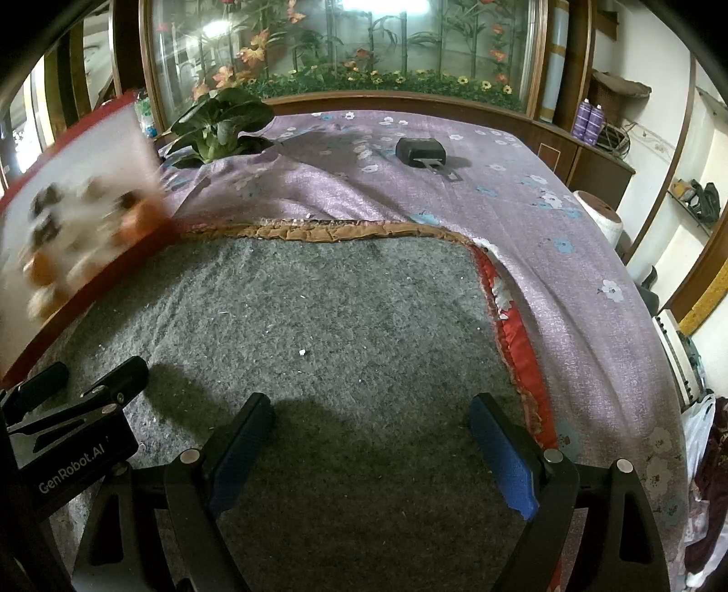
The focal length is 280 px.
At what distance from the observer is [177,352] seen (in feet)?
0.430

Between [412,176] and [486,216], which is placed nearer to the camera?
[486,216]

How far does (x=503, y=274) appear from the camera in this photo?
16.7cm

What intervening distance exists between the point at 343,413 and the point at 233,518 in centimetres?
6.8

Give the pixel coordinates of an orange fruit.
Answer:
(140, 219)

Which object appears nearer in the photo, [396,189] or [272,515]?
[272,515]

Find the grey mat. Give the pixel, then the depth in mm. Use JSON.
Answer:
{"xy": [341, 319], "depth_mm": 143}

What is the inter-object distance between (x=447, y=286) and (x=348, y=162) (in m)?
0.219

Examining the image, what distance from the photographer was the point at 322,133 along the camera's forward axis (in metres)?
0.371

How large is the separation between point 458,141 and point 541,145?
39.70 inches

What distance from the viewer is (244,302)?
152mm

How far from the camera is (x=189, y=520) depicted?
0.043 meters

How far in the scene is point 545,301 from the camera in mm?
148

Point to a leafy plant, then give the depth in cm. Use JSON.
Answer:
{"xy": [219, 123], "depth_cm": 25.7}

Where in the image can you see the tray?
[90,136]

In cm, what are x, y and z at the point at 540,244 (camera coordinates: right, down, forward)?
(14.4, -6.6, 19.5)

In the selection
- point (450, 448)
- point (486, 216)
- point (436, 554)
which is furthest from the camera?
point (486, 216)

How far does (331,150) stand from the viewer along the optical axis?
0.316m

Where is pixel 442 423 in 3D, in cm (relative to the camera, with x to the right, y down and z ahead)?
(3.2, 4.2, 11.0)

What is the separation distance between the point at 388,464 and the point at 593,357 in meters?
0.136

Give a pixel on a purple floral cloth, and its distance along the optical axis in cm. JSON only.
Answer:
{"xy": [569, 254], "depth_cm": 18.7}

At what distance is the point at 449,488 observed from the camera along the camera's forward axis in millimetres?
93
